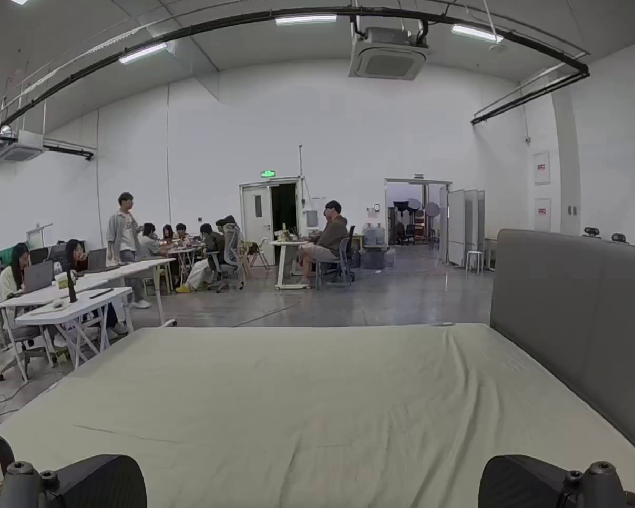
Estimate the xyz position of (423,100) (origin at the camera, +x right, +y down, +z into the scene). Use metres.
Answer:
(2.623, -3.972, 6.776)

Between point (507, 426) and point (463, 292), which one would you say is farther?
point (463, 292)

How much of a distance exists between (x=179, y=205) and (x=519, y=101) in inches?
319.16

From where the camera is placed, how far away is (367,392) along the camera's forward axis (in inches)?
33.31

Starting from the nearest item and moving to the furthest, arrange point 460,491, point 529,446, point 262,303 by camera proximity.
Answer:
point 460,491 → point 529,446 → point 262,303

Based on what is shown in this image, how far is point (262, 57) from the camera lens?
641.1 centimetres

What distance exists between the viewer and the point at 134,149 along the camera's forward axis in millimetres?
7073

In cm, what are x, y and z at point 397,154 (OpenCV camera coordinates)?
(192.1, -247.2, 696.5)

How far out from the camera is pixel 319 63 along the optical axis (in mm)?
6740

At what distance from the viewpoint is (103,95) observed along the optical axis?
6.277 metres

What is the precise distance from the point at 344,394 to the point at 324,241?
3576 mm

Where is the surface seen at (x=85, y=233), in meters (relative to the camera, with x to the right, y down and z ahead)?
(-6.944, -0.956, 7.318)

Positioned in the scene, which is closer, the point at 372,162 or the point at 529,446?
the point at 529,446

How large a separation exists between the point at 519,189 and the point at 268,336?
815.6 cm

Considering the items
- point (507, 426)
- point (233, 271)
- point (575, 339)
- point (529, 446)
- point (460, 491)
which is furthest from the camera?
point (233, 271)

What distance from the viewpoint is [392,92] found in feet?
22.267

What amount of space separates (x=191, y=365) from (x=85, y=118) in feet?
33.131

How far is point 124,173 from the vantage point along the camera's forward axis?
23.457 feet

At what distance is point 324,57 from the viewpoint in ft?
21.740

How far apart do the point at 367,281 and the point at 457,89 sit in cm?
579.3

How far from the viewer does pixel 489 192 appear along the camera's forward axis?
691.6cm

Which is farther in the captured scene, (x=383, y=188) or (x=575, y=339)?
(x=383, y=188)

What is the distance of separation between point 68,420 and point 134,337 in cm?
79.9
